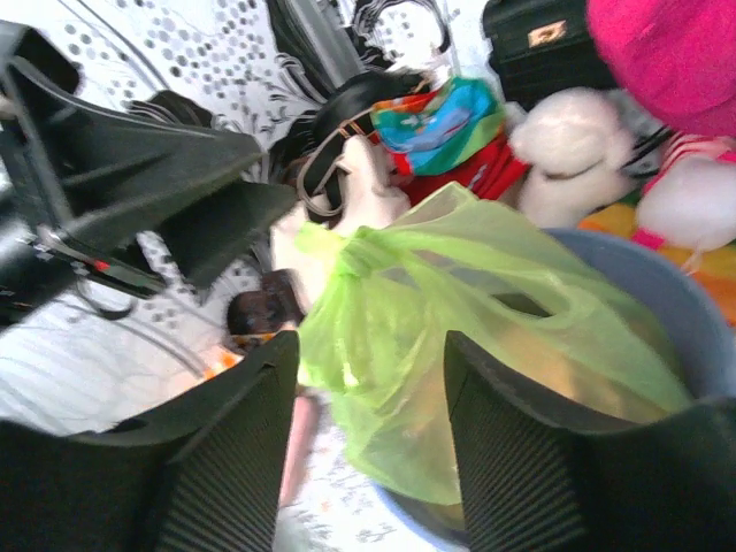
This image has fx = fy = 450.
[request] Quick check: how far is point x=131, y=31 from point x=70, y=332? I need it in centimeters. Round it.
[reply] 43 cm
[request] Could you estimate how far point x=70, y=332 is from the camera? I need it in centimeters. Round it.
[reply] 63 cm
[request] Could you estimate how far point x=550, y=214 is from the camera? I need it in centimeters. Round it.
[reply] 65 cm
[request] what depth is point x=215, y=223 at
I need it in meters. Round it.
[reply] 0.20 m
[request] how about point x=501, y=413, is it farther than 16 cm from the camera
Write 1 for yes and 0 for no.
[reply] 0
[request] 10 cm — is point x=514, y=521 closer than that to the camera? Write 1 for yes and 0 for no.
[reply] 1
